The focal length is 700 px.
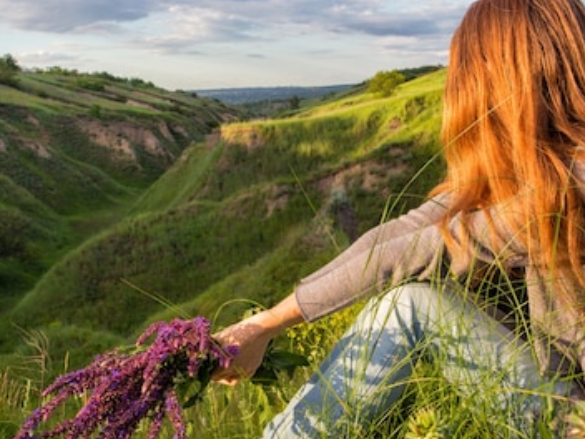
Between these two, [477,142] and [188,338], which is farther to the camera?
[477,142]

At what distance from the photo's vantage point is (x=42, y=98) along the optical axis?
64.3m

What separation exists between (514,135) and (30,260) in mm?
33006

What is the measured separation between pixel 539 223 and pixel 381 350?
60 centimetres

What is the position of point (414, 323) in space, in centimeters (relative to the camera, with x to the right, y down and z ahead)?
(38, 32, 217)

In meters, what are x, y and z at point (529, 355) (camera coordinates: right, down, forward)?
(0.72, 0.41, 2.12)

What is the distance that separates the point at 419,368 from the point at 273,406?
44.0 inches

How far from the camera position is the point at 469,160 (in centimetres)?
231

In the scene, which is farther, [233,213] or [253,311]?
[233,213]

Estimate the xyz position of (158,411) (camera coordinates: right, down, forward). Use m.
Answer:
(-0.36, 0.52, 1.93)

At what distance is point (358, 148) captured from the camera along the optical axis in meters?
26.7

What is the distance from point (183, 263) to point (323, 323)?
2035cm

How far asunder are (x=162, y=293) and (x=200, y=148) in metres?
17.4

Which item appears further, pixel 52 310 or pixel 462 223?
pixel 52 310

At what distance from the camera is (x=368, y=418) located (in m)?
2.10

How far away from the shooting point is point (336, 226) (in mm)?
18502

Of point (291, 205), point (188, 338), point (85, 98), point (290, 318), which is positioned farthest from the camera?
point (85, 98)

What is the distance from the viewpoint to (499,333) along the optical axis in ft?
7.01

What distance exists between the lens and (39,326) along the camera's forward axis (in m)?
22.9

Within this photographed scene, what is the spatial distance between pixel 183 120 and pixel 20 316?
54.6 metres

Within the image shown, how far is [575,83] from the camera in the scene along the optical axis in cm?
225

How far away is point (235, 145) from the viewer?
32039 millimetres

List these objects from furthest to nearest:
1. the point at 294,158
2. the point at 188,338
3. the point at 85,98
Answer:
1. the point at 85,98
2. the point at 294,158
3. the point at 188,338
